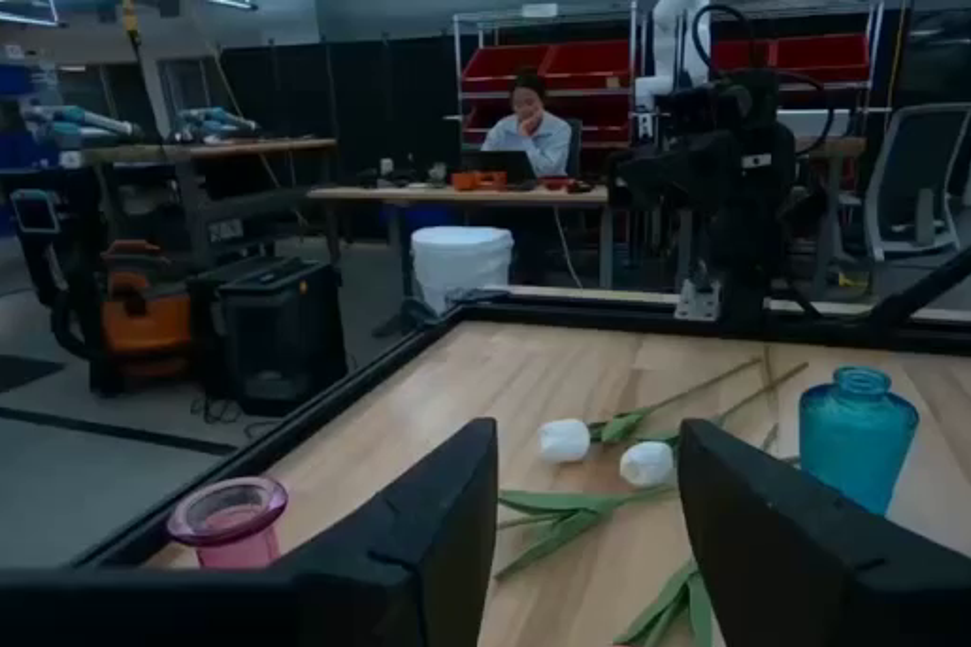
What's the horizontal offset of the blue vase seen at column 858, row 421 from the tool tip in this view? A rough figure will do. Tell me briefly. Answer: 18 cm to the right.
What depth would a depth sensor at the camera report for the blue vase seen at column 858, row 421? A rough figure will do. Answer in a sentence. Answer: It's roughly 36 cm from the lens.
